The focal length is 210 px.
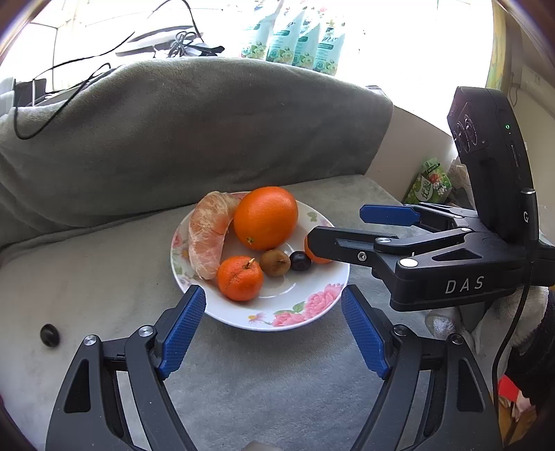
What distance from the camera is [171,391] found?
118mm

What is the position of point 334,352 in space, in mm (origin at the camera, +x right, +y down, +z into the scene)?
(54, 109, 163)

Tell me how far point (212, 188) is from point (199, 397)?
255 mm

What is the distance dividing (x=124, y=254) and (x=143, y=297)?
0.217 ft

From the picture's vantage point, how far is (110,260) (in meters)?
0.19

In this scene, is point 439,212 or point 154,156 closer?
point 439,212

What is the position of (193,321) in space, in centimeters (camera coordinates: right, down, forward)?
(-4.0, 4.5, 9.4)

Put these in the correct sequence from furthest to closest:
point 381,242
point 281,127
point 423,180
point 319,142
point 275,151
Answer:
point 423,180
point 319,142
point 275,151
point 281,127
point 381,242

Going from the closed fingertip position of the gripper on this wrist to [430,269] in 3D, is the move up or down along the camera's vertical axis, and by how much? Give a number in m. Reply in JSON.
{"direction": "up", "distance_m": 0.021}

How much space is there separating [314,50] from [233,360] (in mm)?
568

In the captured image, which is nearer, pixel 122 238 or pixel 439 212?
pixel 439 212

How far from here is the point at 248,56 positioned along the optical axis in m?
0.32

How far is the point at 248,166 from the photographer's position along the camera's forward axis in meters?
0.30

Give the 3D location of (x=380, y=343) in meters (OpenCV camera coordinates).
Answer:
(0.041, 0.043, 0.066)

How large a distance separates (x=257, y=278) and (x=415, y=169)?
2.300 feet

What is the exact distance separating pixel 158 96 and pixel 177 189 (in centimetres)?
12.7

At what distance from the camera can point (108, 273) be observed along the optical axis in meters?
0.18

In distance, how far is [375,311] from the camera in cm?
8.6

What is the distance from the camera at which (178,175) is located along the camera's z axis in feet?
0.80

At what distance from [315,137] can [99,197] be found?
1.063 ft

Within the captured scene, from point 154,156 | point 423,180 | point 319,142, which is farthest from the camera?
point 423,180

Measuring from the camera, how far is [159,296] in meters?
0.18

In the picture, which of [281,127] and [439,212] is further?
[281,127]

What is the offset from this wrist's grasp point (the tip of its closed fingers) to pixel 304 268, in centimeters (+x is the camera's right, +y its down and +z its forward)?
(3.3, 0.4, 8.6)

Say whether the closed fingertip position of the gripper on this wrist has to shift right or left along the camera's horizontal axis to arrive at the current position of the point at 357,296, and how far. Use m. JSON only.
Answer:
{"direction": "right", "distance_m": 0.043}

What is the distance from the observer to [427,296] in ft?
0.21

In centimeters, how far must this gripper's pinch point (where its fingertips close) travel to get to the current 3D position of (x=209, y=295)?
6.9
